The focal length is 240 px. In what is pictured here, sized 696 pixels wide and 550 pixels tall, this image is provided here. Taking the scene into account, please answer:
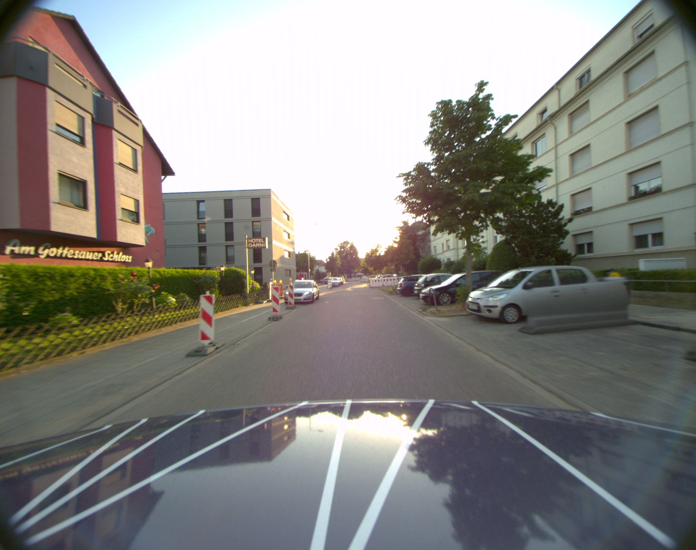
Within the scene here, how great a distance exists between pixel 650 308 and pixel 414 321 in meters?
7.34

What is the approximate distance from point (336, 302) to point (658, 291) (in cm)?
1321

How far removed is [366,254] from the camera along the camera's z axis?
5127 cm

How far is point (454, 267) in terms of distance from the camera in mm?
31948

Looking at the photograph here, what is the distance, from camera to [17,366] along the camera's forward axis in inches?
181

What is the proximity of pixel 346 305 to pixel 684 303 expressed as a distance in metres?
11.8

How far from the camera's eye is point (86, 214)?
10.6 meters

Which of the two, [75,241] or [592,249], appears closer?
[75,241]

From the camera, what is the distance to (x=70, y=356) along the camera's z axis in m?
5.26

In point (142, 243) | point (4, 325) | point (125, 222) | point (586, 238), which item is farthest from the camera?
point (586, 238)

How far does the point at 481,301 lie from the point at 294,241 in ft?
123

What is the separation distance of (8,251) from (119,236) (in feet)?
11.7

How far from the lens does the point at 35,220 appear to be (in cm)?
906

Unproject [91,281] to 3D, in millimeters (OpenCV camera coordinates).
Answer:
(-8996, 133, 8527)

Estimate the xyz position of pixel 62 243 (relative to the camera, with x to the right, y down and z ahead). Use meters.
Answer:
(-12.72, -1.50, 10.84)

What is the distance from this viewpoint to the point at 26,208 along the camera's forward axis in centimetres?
893

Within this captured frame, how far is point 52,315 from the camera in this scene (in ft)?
24.3

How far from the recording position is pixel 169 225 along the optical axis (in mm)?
30454

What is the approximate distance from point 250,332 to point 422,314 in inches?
249

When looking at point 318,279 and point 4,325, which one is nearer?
point 4,325

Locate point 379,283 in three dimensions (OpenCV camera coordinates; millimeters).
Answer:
(4216, 858, 33915)

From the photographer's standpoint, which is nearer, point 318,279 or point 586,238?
point 586,238

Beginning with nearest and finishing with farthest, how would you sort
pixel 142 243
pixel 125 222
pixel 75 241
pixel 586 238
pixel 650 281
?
pixel 650 281 < pixel 75 241 < pixel 125 222 < pixel 142 243 < pixel 586 238
